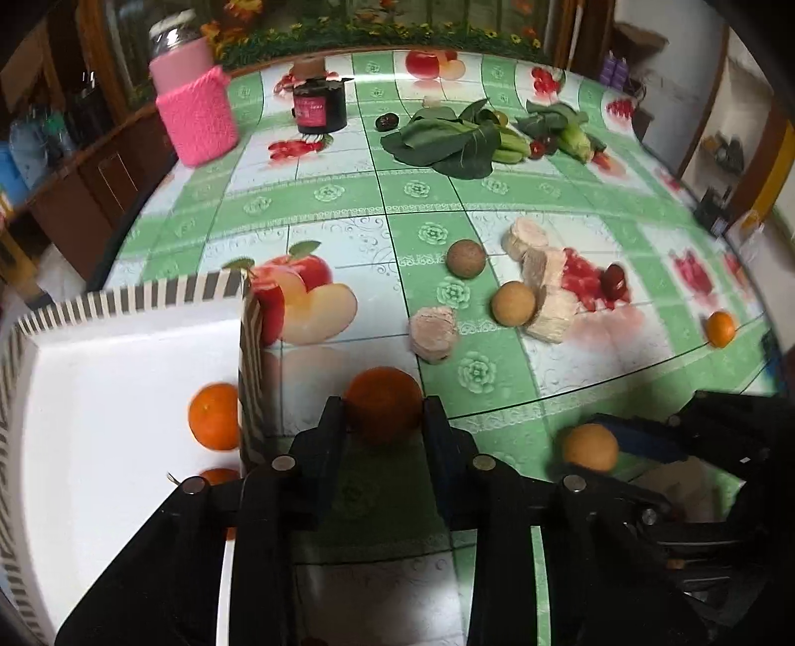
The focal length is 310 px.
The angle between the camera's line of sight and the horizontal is 59 degrees.
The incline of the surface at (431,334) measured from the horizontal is 14 degrees.
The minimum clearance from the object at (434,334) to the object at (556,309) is 4 cm.
